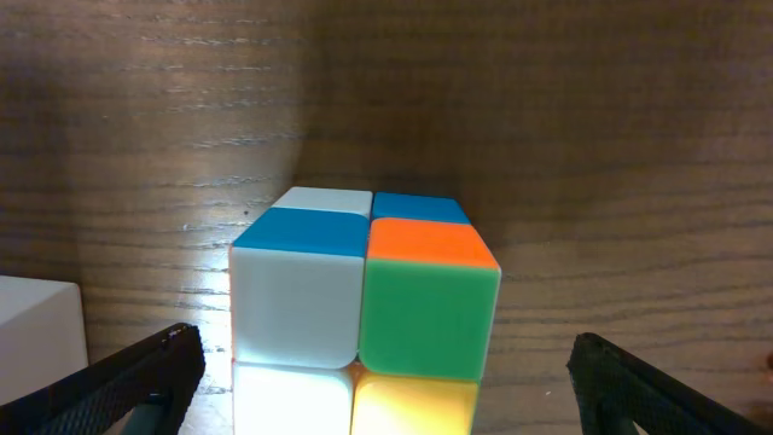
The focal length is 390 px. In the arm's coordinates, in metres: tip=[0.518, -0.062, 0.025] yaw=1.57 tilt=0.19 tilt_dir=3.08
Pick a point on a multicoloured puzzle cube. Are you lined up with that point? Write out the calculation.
Multicoloured puzzle cube: at (358, 285)
Spot straight below the gripper: (382, 359)
Error right in the picture ≈ -0.004 m
Error up in the picture ≈ 0.027 m
Picture right, in the arm's axes = (cos(yaw), sin(yaw)) = (cos(1.57), sin(1.57)) = (0.001, 1.000)
Picture up, in the arm's axes = (-sin(yaw), cos(yaw)) = (-1.000, 0.001)
Move = error right * picture right + error up * picture up = -0.004 * (0.001, 1.000) + 0.027 * (-1.000, 0.001) = (-0.027, -0.004) m
Goal = tip + move = (0.518, -0.062) + (-0.027, -0.004) = (0.491, -0.066) m
Distance to move = sqrt((-0.027)^2 + (-0.004)^2) = 0.027 m
Lined up (within 0.02 m)? 0.027 >= 0.02, so no
